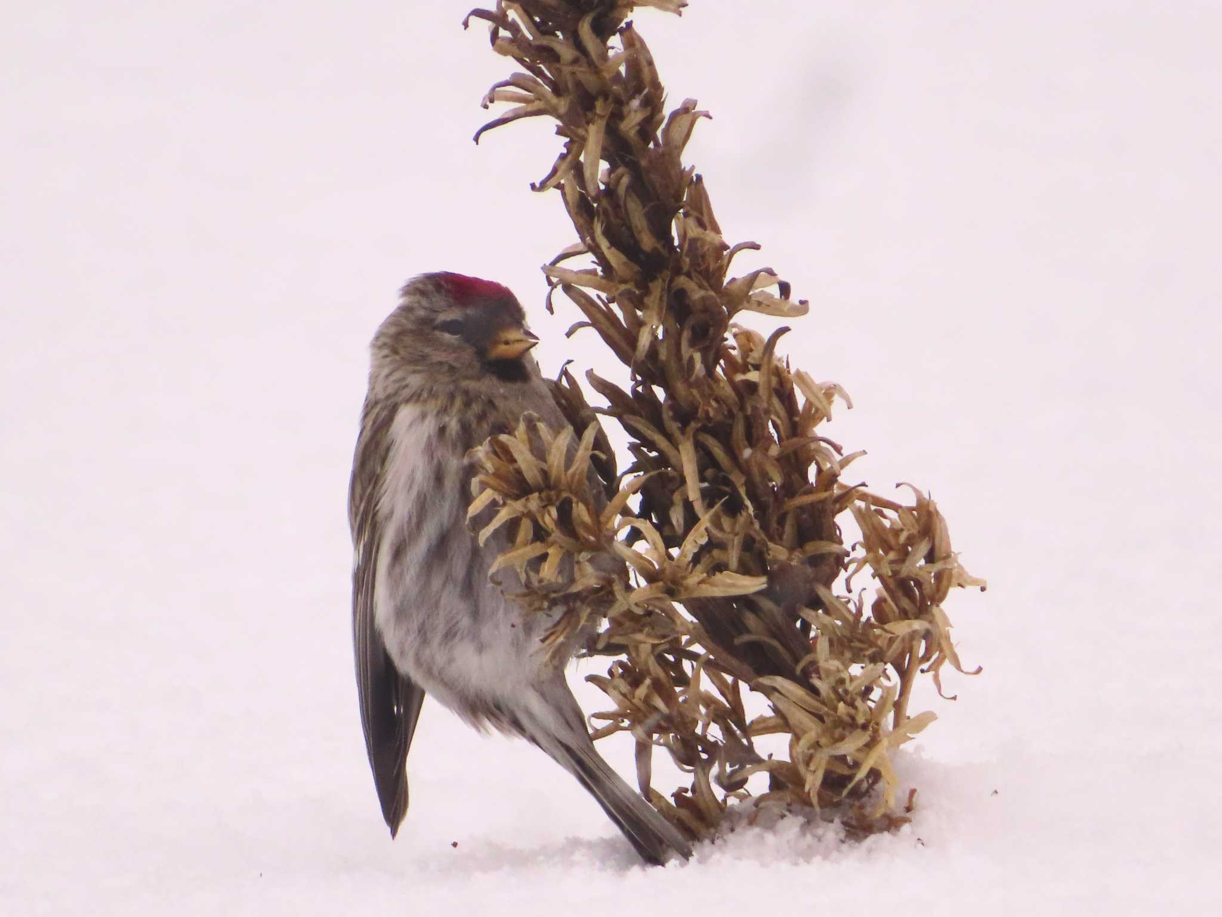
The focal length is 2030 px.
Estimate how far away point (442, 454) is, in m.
0.36
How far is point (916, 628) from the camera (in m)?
0.29
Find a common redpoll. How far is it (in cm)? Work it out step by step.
Pixel: (441, 556)
Edge pixels: (412, 283), (647, 859)
Apparent size = √((647 − 412)² + (859 − 283)²) = 622 px
Actual size ≈ 11.3 cm
Distance = focal length × actual size ÷ apparent size = 2030 × 11.3 ÷ 622 = 36.9 cm
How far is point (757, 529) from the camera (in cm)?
29.7
